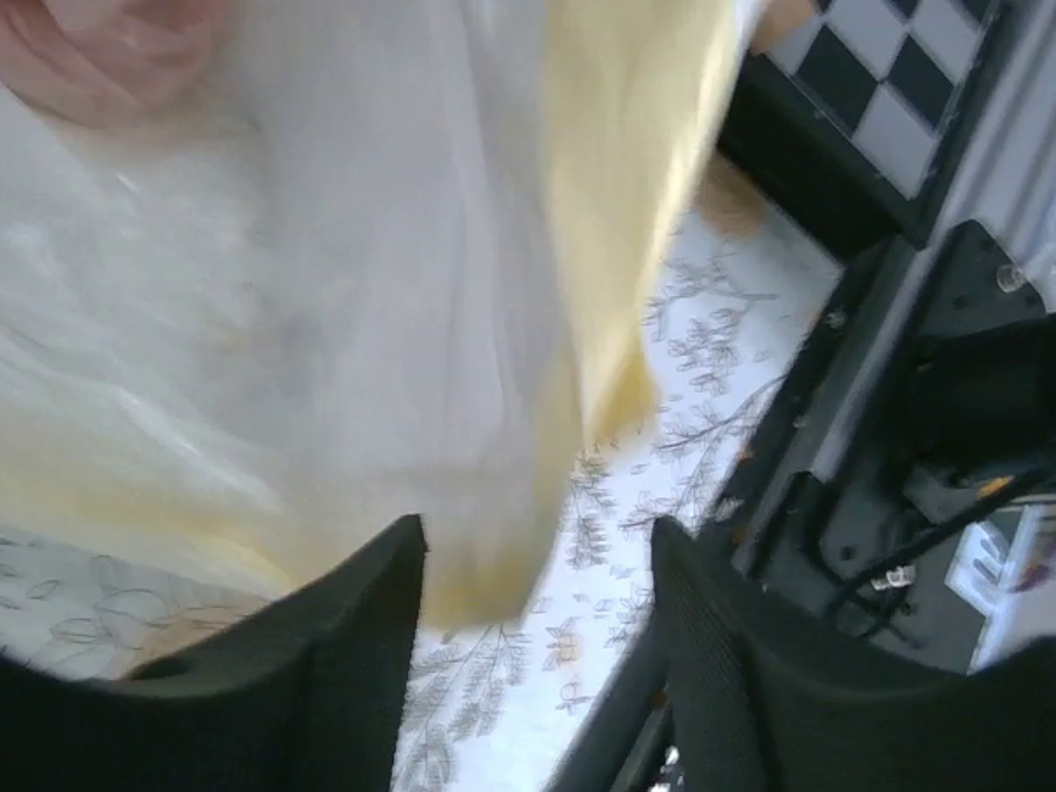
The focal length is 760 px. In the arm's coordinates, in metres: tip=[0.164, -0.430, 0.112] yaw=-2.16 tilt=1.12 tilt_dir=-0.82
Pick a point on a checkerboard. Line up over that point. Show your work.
Checkerboard: at (878, 60)
Where the gripper would land: (405, 542)
Error right in the image: about 0.176 m
Error up in the image: about 0.199 m
Image right, in the arm's axes = (cos(yaw), sin(yaw)) = (cos(-2.16), sin(-2.16)) = (-0.556, -0.831)
Image up, in the arm's axes = (-sin(yaw), cos(yaw)) = (0.831, -0.556)
Move = error right * image right + error up * image up = 0.176 * (-0.556, -0.831) + 0.199 * (0.831, -0.556) = (0.068, -0.257) m
Target = tip + move = (0.164, -0.430) + (0.068, -0.257) = (0.232, -0.687) m
Distance to move = sqrt(0.068^2 + (-0.257)^2) = 0.266 m
Lined up before the move (within 0.02 m)? 0.266 >= 0.02, so no
